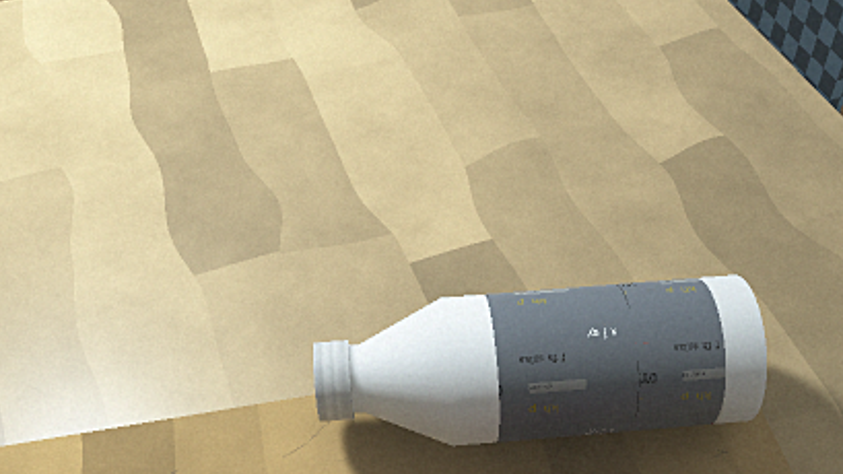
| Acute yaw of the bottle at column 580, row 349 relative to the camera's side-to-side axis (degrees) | 5 deg |
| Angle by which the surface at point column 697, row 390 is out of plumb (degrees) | 22 deg |
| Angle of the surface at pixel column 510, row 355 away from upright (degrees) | 61 deg |
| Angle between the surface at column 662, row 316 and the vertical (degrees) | 82 deg |
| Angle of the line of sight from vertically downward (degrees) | 45 deg |
